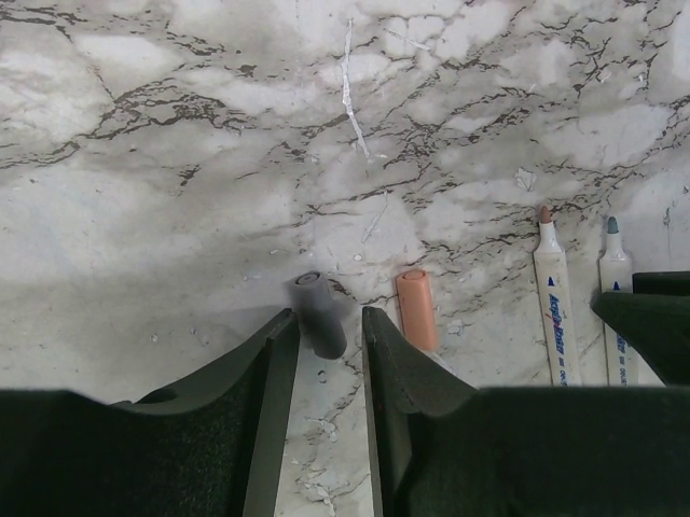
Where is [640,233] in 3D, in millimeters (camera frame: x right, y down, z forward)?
(147, -16, 211)

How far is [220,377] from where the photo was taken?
85 millimetres

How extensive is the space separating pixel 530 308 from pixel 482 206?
0.195ft

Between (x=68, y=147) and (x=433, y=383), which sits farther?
(x=68, y=147)

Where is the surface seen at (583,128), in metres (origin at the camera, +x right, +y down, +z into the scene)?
(0.101, -0.058, 0.180)

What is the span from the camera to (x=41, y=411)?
3.3 cm

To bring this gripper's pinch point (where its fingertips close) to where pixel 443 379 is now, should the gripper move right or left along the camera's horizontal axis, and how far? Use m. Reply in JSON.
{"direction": "right", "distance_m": 0.026}

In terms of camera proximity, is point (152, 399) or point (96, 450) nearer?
point (96, 450)

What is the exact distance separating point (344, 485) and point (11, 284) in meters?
0.145

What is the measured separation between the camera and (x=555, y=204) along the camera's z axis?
0.185m

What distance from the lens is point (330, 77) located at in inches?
5.34

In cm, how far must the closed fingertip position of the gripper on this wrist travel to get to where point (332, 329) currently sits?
0.7

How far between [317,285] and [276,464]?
6.0 cm

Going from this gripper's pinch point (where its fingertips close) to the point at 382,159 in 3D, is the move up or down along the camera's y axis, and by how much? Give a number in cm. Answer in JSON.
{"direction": "up", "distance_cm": 5.5}

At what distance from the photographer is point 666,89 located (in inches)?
7.56

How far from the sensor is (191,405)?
6.6 centimetres

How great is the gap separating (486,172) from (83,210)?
0.461 feet

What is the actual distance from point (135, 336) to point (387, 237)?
0.092 m

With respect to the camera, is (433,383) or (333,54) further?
(333,54)

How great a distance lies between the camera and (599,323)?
8.56 inches

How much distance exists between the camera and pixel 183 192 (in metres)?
0.128

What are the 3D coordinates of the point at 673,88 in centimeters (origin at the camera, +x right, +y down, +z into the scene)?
(15.0, -8.1, 19.3)

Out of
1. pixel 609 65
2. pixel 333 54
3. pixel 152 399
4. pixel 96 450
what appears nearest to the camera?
pixel 96 450

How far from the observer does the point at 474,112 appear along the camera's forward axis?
158mm

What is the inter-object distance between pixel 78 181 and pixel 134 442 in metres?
0.100

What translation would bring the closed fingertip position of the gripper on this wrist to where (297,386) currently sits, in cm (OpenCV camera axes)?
(-1.3, 2.8, 1.1)

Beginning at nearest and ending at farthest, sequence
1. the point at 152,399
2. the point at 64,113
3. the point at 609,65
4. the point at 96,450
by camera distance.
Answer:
the point at 96,450, the point at 152,399, the point at 64,113, the point at 609,65
